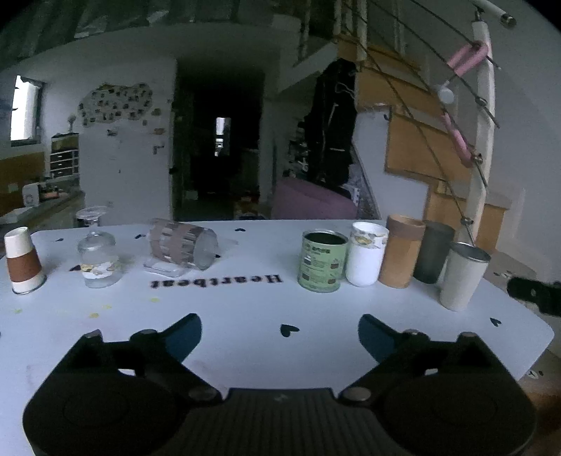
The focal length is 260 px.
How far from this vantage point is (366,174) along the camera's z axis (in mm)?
977

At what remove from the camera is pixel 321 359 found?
0.902 feet

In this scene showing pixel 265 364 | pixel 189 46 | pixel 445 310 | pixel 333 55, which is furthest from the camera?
pixel 189 46

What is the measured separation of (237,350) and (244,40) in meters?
2.453

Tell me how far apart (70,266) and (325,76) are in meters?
1.354

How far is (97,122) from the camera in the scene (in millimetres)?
2073

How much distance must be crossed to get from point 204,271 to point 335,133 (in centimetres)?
98.0

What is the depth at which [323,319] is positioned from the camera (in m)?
0.344

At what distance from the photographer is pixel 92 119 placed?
2036 mm

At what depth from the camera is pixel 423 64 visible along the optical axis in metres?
1.096

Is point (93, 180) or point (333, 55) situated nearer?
point (333, 55)

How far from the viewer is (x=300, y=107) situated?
2.321 metres

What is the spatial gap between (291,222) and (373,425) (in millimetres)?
717

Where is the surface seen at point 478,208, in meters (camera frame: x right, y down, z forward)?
(0.517, -0.123, 0.533)

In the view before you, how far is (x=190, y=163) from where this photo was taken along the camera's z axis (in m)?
3.866

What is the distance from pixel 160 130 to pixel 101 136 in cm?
71.1

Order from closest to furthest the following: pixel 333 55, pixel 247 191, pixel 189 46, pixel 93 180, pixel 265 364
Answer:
1. pixel 265 364
2. pixel 333 55
3. pixel 189 46
4. pixel 93 180
5. pixel 247 191

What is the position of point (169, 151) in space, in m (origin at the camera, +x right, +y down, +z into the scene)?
(-1.183, -1.108, 2.455)

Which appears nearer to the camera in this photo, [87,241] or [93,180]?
[87,241]

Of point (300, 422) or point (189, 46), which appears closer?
point (300, 422)

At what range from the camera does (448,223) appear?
701 millimetres

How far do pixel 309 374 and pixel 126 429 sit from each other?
23.8 cm

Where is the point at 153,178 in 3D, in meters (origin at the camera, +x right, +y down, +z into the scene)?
(-1.369, -0.828, 2.506)
